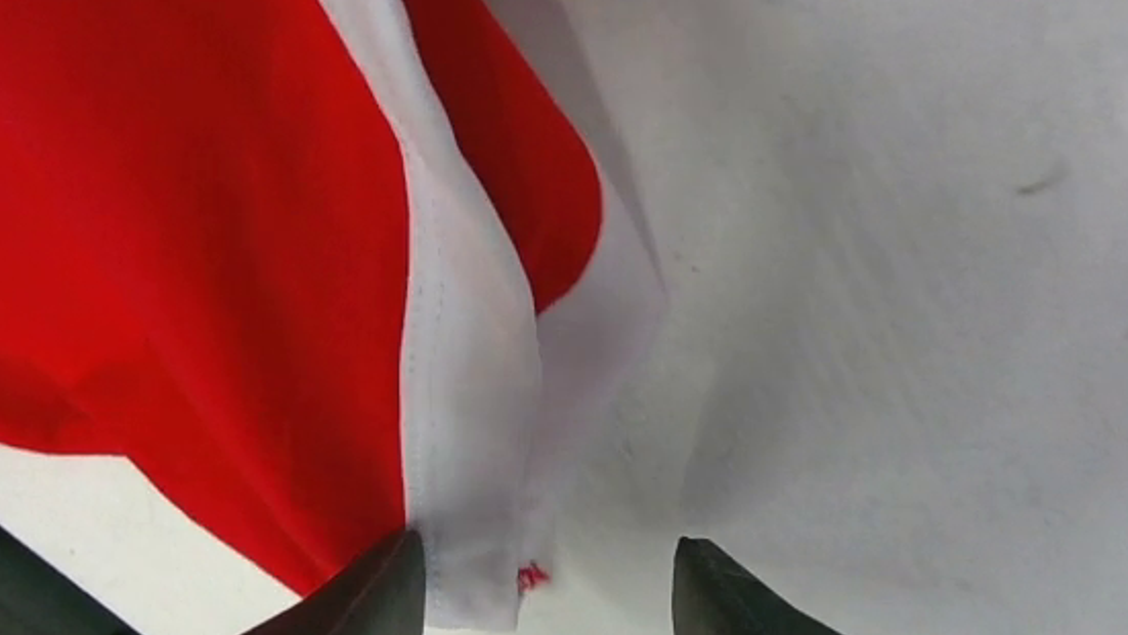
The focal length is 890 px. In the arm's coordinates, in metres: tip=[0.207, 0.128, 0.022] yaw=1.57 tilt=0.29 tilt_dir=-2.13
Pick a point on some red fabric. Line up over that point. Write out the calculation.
Red fabric: pixel (60, 152)
Going straight down, the gripper lands at: (555, 520)
Offset right in the picture ≈ -0.071 m
Offset up in the picture ≈ 0.060 m
Picture right, in the arm's axes = (cos(yaw), sin(yaw)) = (cos(1.57), sin(1.57)) = (0.001, 1.000)
Picture up, in the arm's axes = (-sin(yaw), cos(yaw)) = (-1.000, 0.001)
Move = offset right × picture right + offset up × picture up = -0.071 × (0.001, 1.000) + 0.060 × (-1.000, 0.001) = (-0.060, -0.071) m
Goal = tip + move = (0.207, 0.128) + (-0.060, -0.071) = (0.147, 0.057) m
Length of the move = √((-0.060)² + (-0.071)²) = 0.093 m
Already lined up (within 0.02 m)? 0.093 ≥ 0.02, so no
